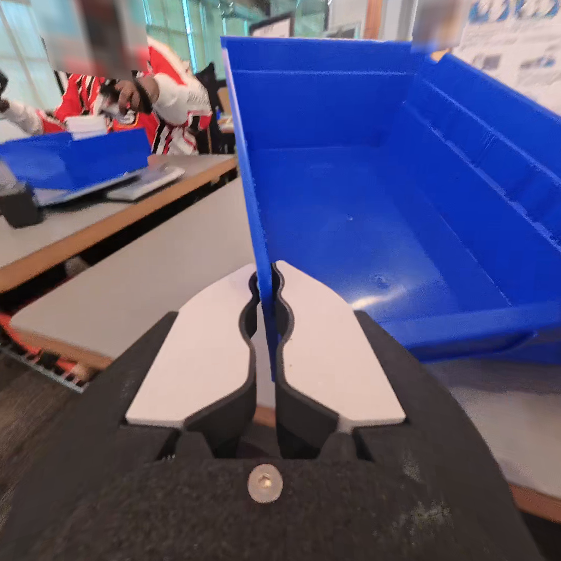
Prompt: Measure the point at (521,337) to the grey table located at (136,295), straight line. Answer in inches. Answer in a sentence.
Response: They're about 15.7 in apart.

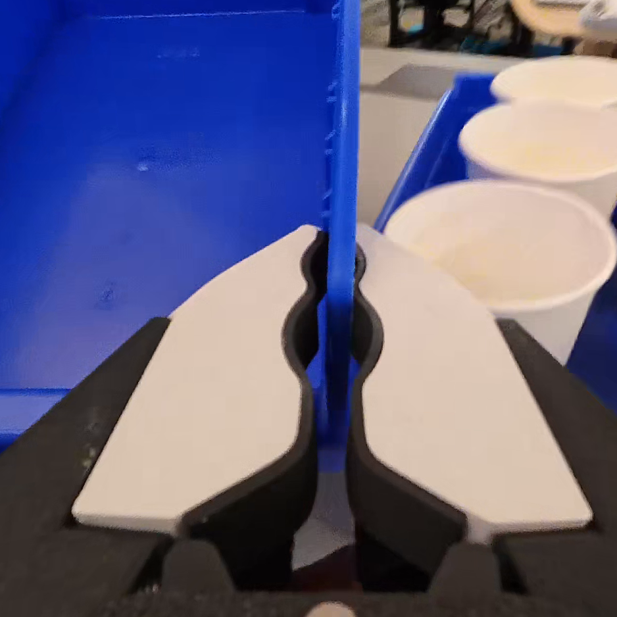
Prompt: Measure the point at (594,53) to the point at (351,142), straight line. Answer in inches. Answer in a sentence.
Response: They're about 68.0 in apart.

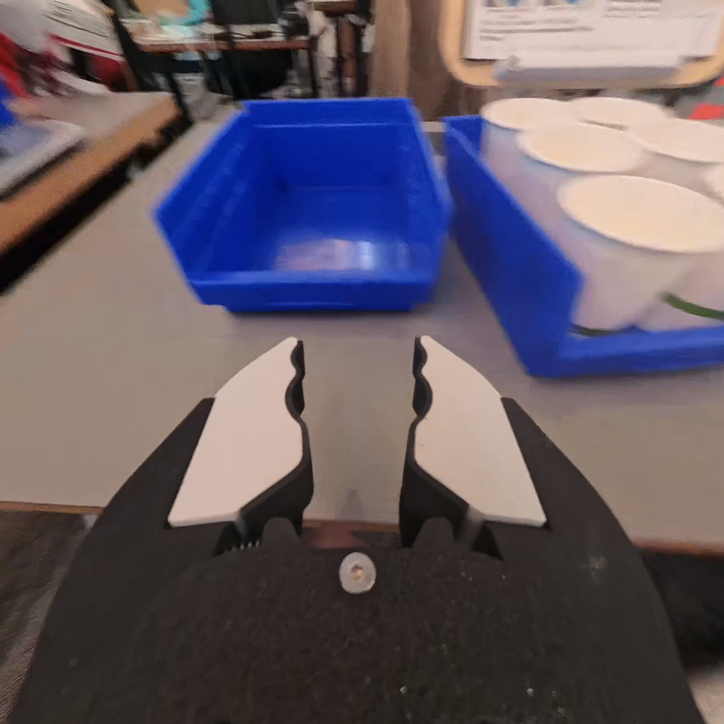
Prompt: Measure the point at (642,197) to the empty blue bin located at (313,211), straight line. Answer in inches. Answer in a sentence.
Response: They're about 13.4 in apart.

